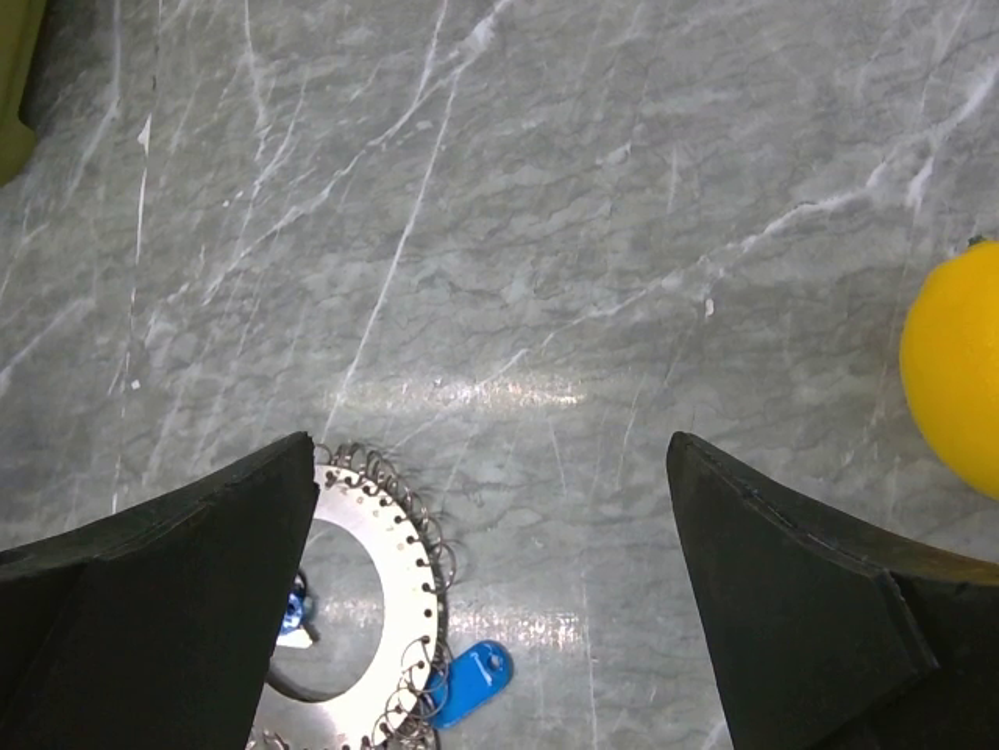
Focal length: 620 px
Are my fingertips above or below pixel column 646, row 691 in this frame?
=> above
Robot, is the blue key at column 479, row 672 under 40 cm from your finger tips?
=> yes
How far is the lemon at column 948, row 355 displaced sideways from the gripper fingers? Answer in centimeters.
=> right: 14.4 cm
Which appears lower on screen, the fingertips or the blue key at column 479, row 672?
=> the blue key at column 479, row 672
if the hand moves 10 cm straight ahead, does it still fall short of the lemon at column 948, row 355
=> no
